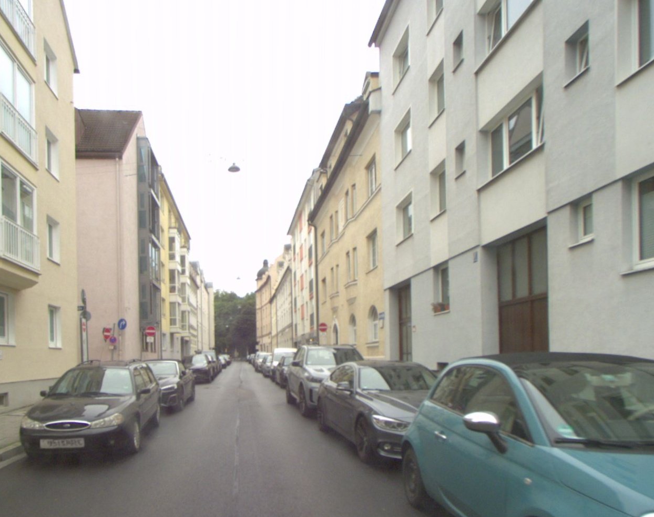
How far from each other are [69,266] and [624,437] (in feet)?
53.0

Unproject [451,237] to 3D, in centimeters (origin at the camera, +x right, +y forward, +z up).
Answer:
(314, 1398, 43)

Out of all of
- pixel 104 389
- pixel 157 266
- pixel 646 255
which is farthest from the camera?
pixel 157 266

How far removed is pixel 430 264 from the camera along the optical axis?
1531cm

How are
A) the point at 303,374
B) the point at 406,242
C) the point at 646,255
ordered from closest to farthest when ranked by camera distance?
the point at 646,255
the point at 303,374
the point at 406,242

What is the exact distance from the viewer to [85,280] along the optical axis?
2270cm

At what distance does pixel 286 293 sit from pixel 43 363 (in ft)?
168

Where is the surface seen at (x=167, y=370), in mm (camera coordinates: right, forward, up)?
(-5292, 14855, -3634)

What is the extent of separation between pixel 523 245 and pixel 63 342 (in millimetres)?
13368

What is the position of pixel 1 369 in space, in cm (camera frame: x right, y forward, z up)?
(-790, 1017, -258)

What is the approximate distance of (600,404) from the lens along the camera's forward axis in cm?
324

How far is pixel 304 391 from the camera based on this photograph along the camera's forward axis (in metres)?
10.9

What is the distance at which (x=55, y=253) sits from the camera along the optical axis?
48.3 ft

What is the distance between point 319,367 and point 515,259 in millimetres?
5471

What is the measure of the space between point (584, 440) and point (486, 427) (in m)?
0.77

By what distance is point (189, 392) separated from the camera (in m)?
13.4

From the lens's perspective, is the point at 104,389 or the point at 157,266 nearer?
the point at 104,389

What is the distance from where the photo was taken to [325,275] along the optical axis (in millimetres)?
33518

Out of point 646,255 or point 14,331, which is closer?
point 646,255

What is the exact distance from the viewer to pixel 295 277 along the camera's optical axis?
171ft

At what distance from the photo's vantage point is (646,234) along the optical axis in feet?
26.9

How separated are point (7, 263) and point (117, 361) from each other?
45.6 feet

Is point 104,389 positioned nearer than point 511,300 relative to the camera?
Yes
